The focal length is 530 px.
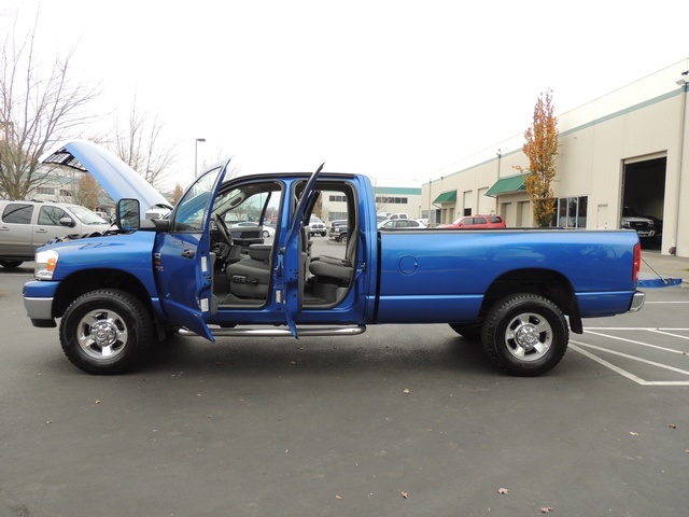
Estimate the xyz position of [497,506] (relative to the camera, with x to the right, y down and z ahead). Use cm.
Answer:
(84, 136, 294)

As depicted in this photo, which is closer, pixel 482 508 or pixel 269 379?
pixel 482 508

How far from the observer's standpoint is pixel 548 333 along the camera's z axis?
5309 millimetres

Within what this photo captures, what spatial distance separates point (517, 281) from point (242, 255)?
123 inches

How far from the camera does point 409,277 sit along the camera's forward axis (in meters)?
5.15

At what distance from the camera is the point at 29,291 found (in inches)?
203

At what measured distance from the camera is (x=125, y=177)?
19.1 feet

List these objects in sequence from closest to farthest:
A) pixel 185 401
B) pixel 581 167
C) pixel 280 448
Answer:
pixel 280 448 → pixel 185 401 → pixel 581 167

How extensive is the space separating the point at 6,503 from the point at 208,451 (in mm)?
1139

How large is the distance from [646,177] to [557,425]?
35.1 m

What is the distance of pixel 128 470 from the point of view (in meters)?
3.30

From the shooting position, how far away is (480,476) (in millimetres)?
3271

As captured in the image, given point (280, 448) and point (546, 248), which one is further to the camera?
point (546, 248)

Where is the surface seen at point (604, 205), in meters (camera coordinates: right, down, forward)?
(12.16, -2.49, 25.02)

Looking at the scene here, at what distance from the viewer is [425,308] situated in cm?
523

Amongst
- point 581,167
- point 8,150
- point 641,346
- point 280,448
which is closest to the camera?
point 280,448

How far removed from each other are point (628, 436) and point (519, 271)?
6.27ft

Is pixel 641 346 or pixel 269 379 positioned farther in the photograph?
pixel 641 346

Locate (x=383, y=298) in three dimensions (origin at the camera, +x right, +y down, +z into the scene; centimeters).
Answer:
(38, 39, 519)

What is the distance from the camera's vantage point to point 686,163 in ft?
64.6

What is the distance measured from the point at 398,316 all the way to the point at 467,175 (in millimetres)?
42541

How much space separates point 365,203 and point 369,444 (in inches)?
94.1

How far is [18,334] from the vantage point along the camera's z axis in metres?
6.93
